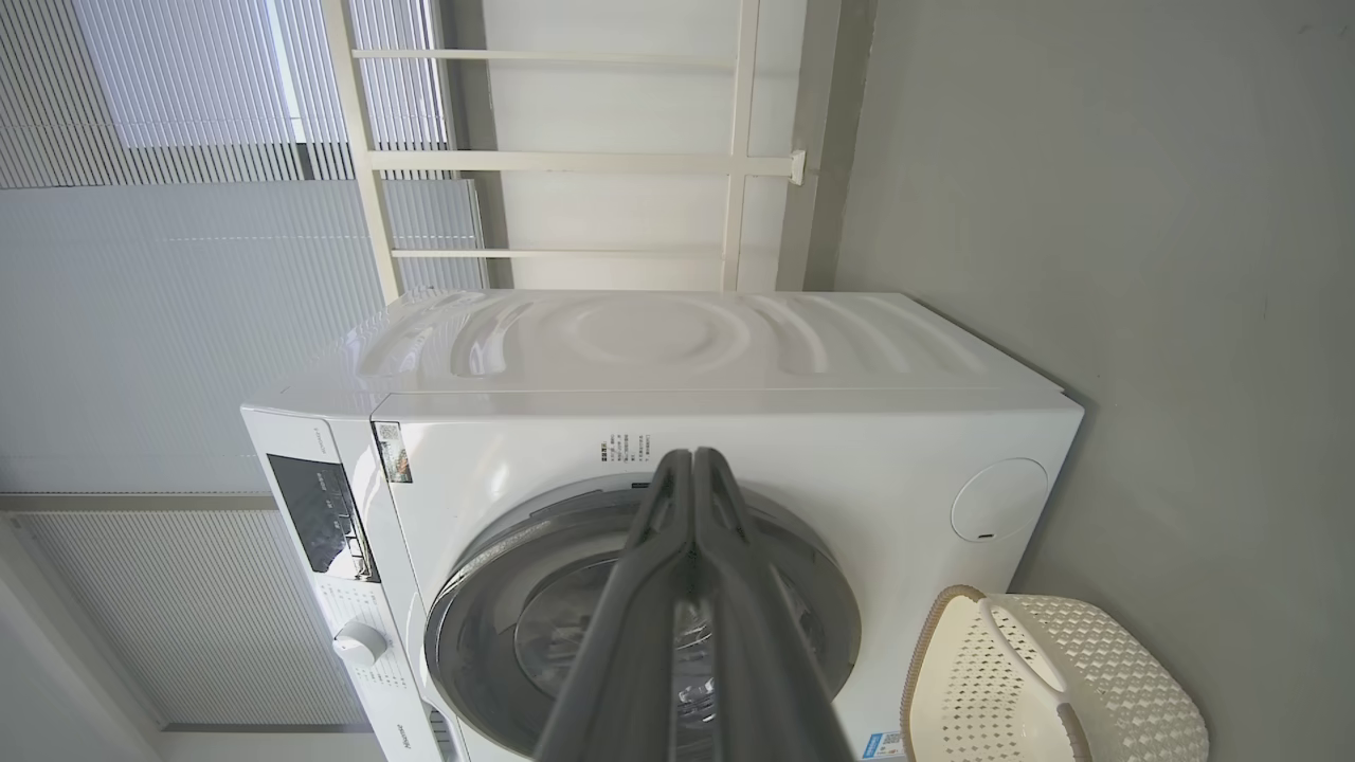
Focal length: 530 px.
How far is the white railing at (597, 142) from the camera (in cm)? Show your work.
Physical span ≈ 75.4 cm
Endpoints: (350, 151), (748, 137)
Span in pixels = √((748 - 350)² + (151 - 137)²) = 398 px
Distance = focal length · physical span / span in pixels = 530 · 75.4 / 398 = 100.4 cm
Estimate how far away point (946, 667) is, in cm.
58.3
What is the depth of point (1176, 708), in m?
0.378
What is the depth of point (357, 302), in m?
1.231
